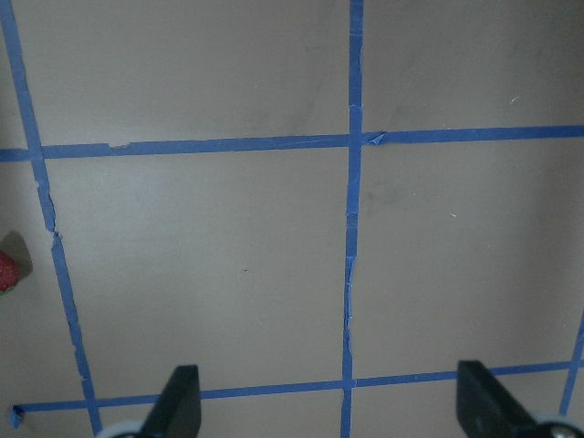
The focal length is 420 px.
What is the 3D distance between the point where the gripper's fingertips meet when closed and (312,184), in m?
0.201

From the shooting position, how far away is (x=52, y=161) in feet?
1.047

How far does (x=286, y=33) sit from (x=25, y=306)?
30.8 centimetres

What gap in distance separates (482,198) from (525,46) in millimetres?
120

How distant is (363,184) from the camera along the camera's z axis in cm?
34.6

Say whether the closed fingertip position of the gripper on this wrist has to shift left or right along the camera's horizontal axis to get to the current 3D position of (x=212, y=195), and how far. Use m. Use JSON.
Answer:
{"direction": "left", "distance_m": 0.077}

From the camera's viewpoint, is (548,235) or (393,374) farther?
(393,374)

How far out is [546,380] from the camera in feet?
1.419

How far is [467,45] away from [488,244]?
16.8 centimetres

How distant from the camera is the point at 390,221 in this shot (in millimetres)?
359

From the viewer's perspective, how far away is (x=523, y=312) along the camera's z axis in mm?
402

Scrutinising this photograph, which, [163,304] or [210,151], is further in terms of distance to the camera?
[163,304]

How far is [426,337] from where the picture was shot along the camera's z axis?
1.319ft

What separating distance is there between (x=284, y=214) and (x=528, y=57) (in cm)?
22.4

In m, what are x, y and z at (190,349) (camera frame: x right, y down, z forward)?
(-0.094, 0.117, 0.385)

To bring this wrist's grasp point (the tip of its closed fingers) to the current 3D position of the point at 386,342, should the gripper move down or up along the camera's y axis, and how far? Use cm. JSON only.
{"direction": "down", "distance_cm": 5.8}

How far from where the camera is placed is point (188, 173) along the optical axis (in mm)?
331

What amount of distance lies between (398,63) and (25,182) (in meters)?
0.297

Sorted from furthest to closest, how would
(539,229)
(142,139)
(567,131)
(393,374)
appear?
(393,374)
(539,229)
(567,131)
(142,139)

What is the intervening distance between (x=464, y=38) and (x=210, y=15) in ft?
0.612

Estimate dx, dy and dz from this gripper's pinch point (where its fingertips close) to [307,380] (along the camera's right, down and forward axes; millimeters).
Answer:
(1, 97, 247)

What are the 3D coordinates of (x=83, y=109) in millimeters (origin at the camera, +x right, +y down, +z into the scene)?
(-153, -81, 309)

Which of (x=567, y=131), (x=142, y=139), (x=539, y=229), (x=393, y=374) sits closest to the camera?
(x=142, y=139)

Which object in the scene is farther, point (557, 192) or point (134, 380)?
point (134, 380)

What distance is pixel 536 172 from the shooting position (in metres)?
0.355

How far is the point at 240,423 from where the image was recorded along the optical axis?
419 millimetres

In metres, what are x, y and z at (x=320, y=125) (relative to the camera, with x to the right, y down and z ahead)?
(0.021, -0.073, 0.327)
